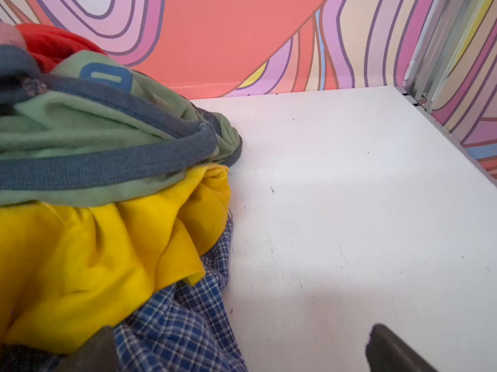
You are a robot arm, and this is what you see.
The correct sideways move for the gripper to avoid the cloth at (31,274) is to the right.
Looking at the image, the cloth at (31,274) is positioned relative to the olive-green garment at (61,124) in this vertical direction: down.
to line up with the gripper, the olive-green garment at (61,124) should go in the frame to the right.
